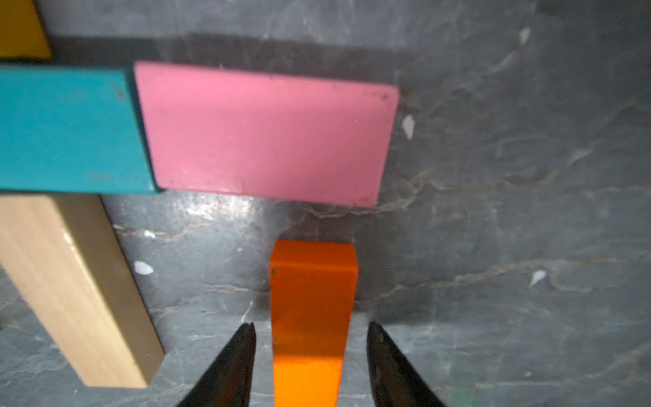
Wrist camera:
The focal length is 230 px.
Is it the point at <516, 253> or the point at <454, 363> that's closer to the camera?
point at <516, 253>

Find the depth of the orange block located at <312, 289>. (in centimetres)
7.7

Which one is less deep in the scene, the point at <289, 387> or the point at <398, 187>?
point at <398, 187>

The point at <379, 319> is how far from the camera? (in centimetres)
10.1

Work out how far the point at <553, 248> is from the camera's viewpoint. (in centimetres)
8.4

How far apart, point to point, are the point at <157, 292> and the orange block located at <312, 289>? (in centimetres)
7.2

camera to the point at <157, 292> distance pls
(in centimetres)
10.0

